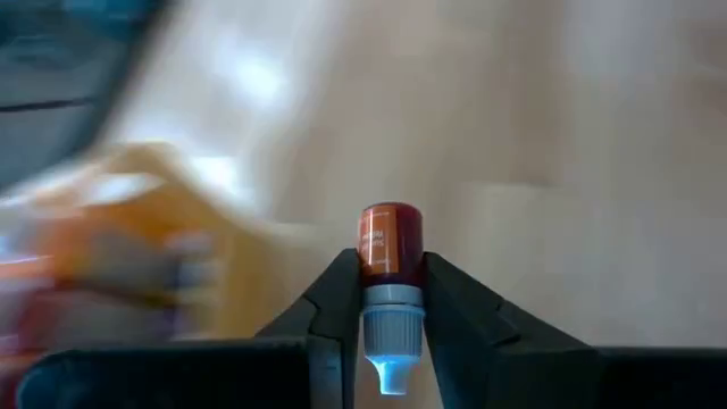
[request] Tell me the sideways offset of the white cap located at (393,332) relative to the end effector. Measure in cm.
[reply] left by 0.3
[request] If I want the fingers aimed exactly at the small red dropper bottle located at (391,238), how do I shift them without going forward, in cm?
[reply] left by 0.3; up by 1.4
